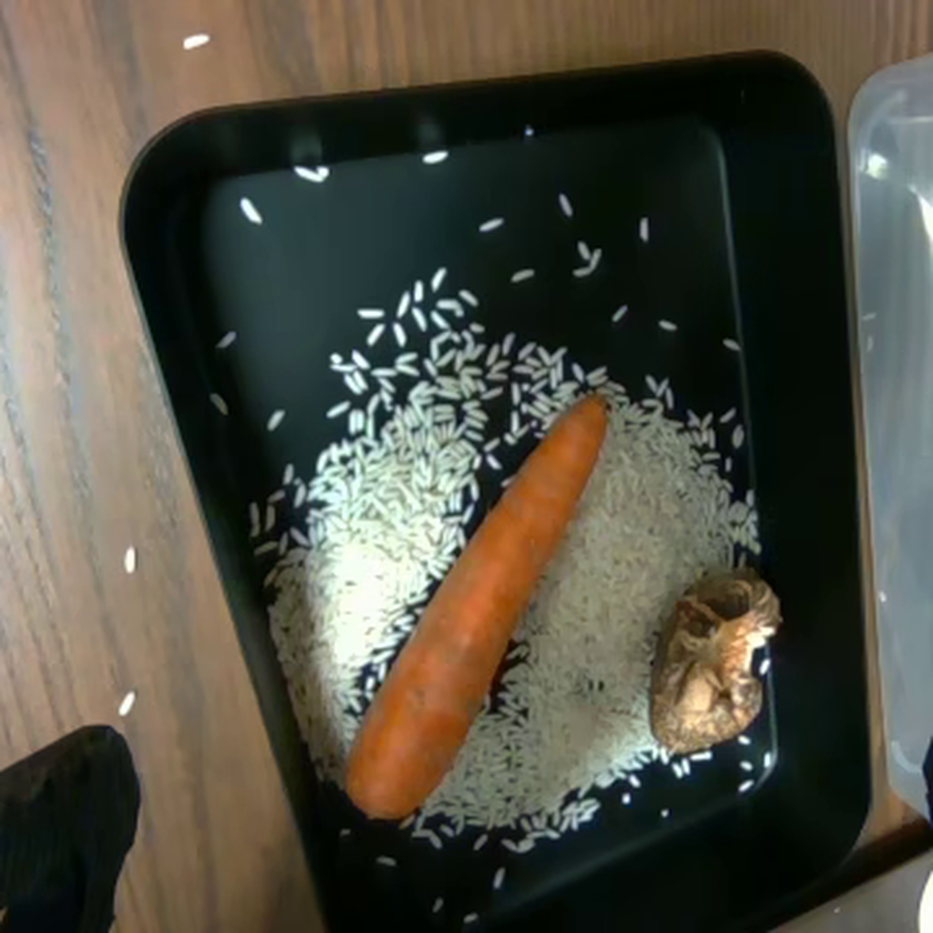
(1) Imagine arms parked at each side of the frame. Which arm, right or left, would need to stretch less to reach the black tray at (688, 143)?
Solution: right
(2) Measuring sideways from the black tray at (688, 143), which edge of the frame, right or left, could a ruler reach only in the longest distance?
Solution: left
